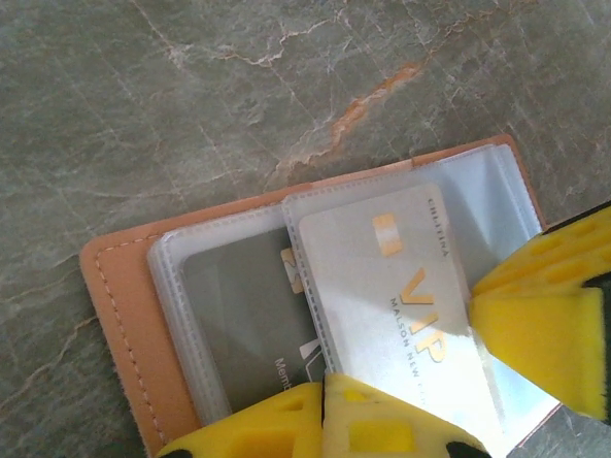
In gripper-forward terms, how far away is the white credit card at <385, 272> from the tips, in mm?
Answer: 25mm
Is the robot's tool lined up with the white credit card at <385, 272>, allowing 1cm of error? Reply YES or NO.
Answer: NO
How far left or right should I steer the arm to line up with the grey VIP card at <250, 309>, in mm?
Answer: left: 19mm
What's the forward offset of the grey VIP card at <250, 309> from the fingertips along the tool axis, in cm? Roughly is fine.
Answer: 1cm
